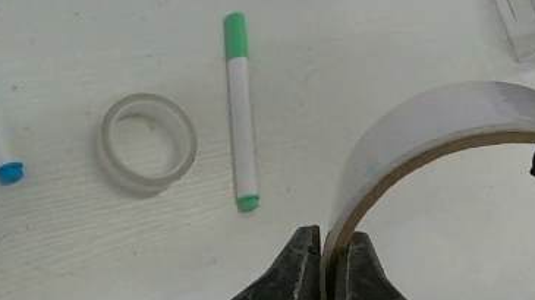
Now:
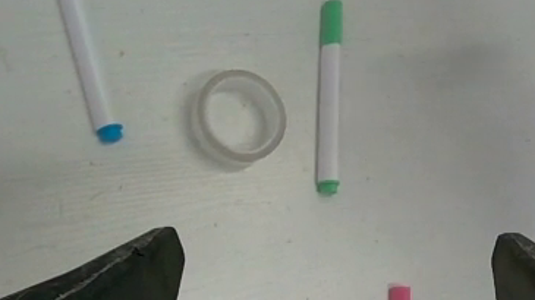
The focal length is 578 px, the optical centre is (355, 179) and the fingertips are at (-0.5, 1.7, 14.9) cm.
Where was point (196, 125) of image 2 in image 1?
[102, 155]
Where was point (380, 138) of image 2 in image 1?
[297, 147]
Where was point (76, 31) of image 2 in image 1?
out of view
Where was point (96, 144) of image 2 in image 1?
out of view
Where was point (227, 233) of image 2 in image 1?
[148, 260]
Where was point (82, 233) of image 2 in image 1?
out of view
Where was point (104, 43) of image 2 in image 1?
out of view
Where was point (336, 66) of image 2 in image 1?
[244, 80]
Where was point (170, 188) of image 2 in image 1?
[82, 221]
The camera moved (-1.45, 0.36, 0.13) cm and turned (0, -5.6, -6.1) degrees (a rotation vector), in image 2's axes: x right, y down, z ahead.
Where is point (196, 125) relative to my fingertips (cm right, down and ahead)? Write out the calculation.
In image 1: (102, 155)
Lens distortion: small
With the camera's turn undone = (102, 155) rotated by (0, 5.6, 6.1) degrees = (170, 133)
Parallax in x = 170 - 196 = -26 px
Pixels from centre = 170 - 355 = -185 px
Depth = (focal length · move right - pixels from centre · move ahead) / parallax = (578 · (-1.45) - (-185) · 0.13) / (-26) = (-838.1 - (-24.05)) / (-26) = -814.05 / (-26) = 31.3 cm
Right of the camera = (x - centre x) · depth / focal length = (196 - 355) · 31.3 / 578 = -8.6 cm
Down from the camera = (y - centre y) · depth / focal length = (125 - 179) · 31.3 / 578 = -2.9 cm
From the fingertips = (right, down, depth) - fingertips = (-8.6, -2.9, 31.3) - (-0.5, 1.7, 14.9) = (-8.1, -4.6, 16.4) cm
Between the fingers? no
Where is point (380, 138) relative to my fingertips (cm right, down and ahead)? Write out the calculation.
In image 1: (297, 147)
Lens distortion: small
With the camera's turn undone = (297, 147) rotated by (0, 5.6, 6.1) degrees = (357, 144)
Parallax in x = 357 - 380 = -23 px
Pixels from centre = 357 - 355 = 2 px
Depth = (focal length · move right - pixels from centre · move ahead) / parallax = (578 · (-1.45) - 2 · 0.13) / (-23) = (-838.1 - 0.26) / (-23) = -838.36 / (-23) = 36.5 cm
Right of the camera = (x - centre x) · depth / focal length = (380 - 355) · 36.5 / 578 = 1.6 cm
Down from the camera = (y - centre y) · depth / focal length = (138 - 179) · 36.5 / 578 = -2.6 cm
From the fingertips = (right, down, depth) - fingertips = (1.6, -2.6, 36.5) - (-0.5, 1.7, 14.9) = (2.1, -4.3, 21.6) cm
Between the fingers? no
